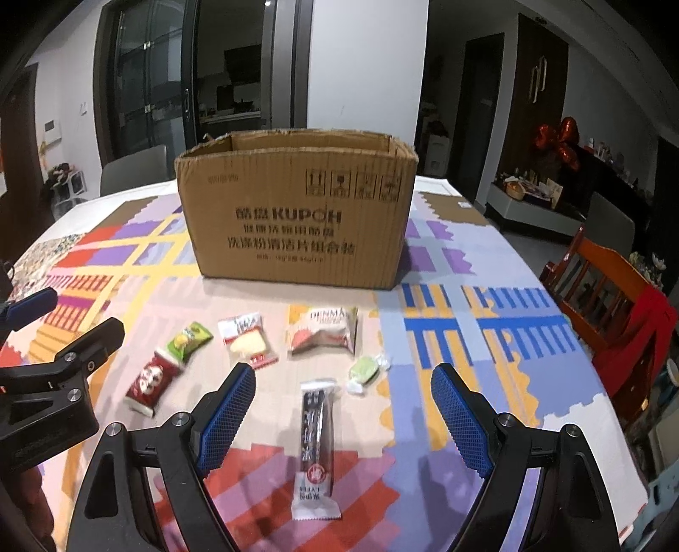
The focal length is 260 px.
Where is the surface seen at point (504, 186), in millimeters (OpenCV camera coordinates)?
(1465, -965, 1917)

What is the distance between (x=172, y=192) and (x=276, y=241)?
1.755 feet

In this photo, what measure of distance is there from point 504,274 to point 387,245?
22.0 cm

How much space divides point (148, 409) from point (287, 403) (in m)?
0.13

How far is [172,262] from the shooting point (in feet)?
1.06

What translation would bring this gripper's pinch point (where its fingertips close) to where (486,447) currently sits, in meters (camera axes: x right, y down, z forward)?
(0.042, 0.010, -0.070)

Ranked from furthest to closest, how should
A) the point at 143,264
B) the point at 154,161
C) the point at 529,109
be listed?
the point at 529,109 → the point at 154,161 → the point at 143,264

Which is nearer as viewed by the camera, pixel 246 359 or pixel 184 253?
pixel 246 359

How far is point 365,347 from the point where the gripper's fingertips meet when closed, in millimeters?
115

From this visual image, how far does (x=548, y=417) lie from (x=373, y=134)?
39.2 centimetres

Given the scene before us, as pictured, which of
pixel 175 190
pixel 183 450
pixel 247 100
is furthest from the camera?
pixel 247 100

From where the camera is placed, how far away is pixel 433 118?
2985 millimetres

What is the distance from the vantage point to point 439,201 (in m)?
0.54

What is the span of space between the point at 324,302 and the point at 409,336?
97 mm

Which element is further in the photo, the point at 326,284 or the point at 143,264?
the point at 143,264

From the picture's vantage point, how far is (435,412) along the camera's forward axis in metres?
0.19

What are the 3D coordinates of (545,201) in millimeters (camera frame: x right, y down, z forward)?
(1906, -862, 1806)

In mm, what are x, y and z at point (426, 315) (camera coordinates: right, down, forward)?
(90, 25, 275)

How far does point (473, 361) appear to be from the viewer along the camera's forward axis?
230 millimetres

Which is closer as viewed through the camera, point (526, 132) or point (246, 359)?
point (246, 359)

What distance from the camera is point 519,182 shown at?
1.78 m

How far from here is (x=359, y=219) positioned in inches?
9.31

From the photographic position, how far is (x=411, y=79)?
1.01 metres

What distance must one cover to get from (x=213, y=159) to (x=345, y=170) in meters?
0.12

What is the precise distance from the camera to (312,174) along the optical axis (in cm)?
20.8

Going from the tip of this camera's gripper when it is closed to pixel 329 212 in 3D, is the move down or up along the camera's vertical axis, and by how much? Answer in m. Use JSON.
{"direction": "up", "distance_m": 0.110}

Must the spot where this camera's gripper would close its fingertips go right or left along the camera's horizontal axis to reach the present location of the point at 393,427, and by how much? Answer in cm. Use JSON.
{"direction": "right", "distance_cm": 3.8}
